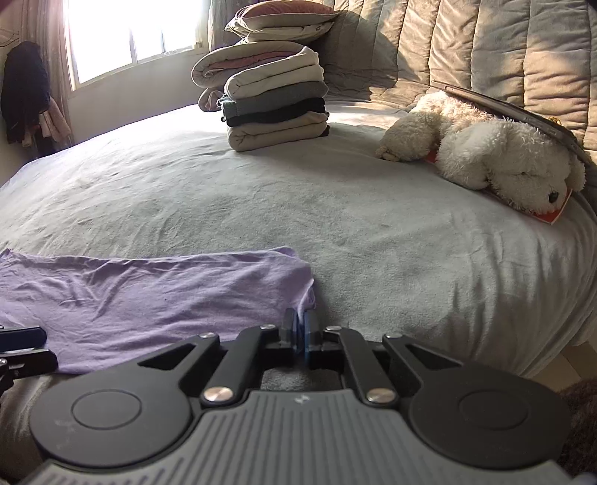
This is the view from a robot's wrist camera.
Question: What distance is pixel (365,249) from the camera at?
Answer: 21.1 cm

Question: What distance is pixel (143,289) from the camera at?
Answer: 19.5 cm

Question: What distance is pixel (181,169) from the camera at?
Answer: 43.3 cm

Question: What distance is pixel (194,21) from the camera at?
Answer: 184.0 cm

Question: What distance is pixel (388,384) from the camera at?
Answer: 5.8 cm

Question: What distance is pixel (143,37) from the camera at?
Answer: 178.6 cm

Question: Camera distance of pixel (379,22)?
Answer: 65.0 cm

